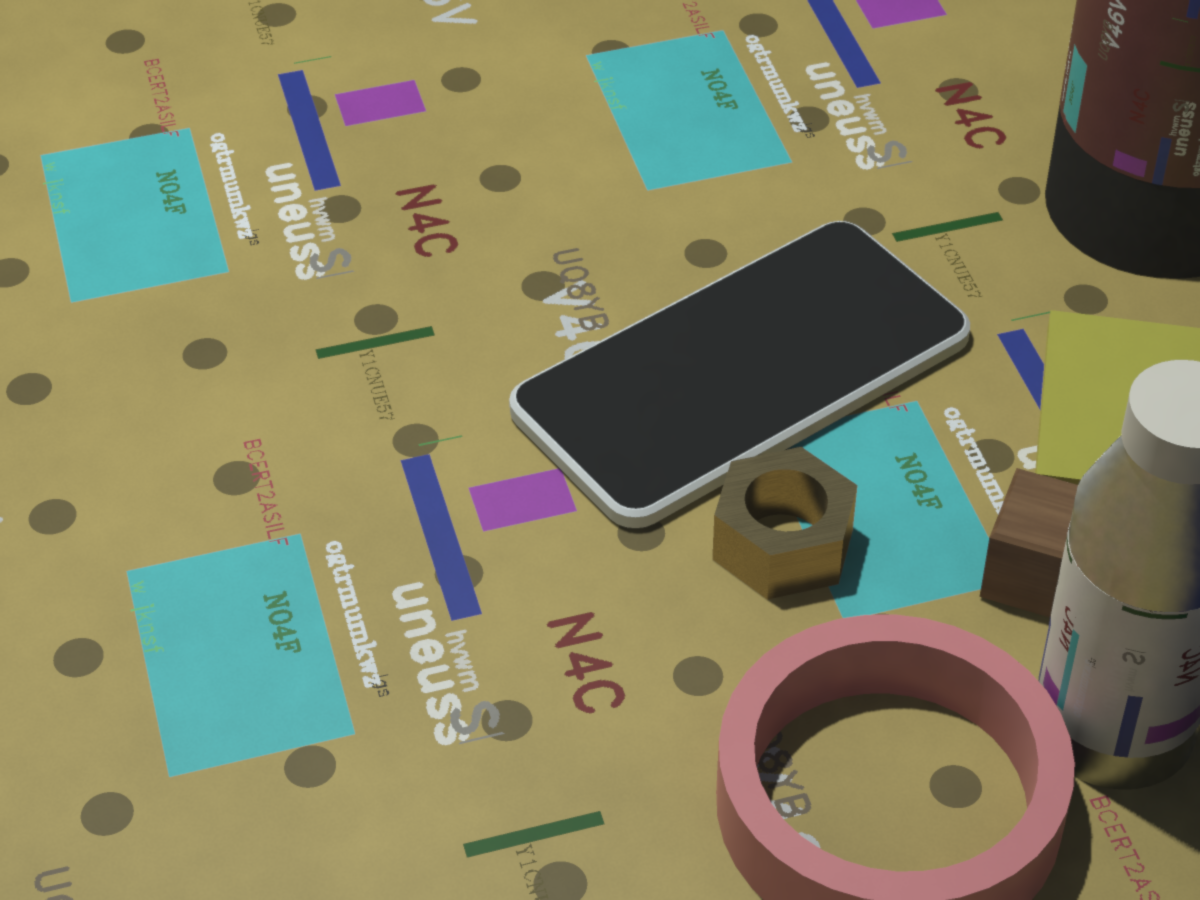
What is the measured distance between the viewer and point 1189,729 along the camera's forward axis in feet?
2.221

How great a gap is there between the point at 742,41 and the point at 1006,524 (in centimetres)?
27.2

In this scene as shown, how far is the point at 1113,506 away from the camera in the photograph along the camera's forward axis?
62.3 centimetres

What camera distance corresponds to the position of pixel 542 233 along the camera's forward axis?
84.5 centimetres

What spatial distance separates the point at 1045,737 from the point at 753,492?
123mm

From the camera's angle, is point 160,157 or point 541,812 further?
point 160,157

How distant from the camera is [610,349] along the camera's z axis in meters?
0.795

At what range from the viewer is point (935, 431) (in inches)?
30.74

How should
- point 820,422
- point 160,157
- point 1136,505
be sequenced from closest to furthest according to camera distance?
point 1136,505 → point 820,422 → point 160,157

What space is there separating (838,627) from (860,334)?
0.135 metres

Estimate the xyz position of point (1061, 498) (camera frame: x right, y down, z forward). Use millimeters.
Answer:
(134, 14, 722)

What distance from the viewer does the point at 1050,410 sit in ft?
2.543

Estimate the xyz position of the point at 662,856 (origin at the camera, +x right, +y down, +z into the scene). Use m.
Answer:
(0.017, 0.110, 0.673)

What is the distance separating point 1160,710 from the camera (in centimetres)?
66.2

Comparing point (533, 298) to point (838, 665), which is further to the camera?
point (533, 298)

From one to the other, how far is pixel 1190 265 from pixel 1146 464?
0.233m

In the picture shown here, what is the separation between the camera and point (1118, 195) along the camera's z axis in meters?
0.810
